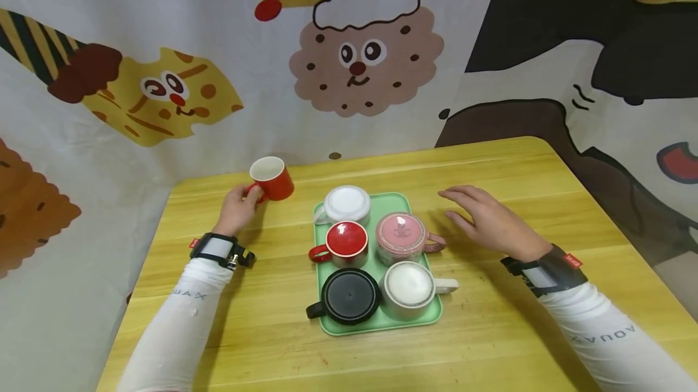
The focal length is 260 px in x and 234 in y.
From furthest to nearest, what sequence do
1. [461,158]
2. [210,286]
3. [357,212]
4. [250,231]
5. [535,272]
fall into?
[461,158] → [250,231] → [357,212] → [210,286] → [535,272]

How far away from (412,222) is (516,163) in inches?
15.64

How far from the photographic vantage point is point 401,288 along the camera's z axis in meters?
0.374

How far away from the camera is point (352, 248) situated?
0.442m

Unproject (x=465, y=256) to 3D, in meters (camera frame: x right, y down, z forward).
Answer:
(0.242, 0.135, 0.516)

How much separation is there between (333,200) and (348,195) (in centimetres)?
3.0

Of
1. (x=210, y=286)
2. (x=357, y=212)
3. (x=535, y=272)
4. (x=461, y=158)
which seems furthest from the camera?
(x=461, y=158)

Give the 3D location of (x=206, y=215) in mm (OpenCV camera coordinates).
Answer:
(-346, 53, 637)

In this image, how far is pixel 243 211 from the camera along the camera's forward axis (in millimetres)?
491

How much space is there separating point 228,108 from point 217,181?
261 millimetres

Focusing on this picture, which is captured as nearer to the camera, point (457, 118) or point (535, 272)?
point (535, 272)

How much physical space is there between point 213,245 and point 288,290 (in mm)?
172

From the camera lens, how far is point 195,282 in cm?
39.9

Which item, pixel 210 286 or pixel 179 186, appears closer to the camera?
pixel 210 286

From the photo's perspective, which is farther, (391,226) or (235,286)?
(235,286)

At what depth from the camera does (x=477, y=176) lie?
63.0 centimetres

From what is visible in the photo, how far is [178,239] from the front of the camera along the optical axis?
0.597m

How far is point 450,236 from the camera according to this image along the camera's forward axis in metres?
0.546

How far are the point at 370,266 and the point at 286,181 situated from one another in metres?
0.305

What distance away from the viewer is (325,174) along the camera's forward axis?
2.205ft

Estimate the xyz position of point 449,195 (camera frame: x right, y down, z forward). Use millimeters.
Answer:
(187, -1, 456)

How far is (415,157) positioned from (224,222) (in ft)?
1.586

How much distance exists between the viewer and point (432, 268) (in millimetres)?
506
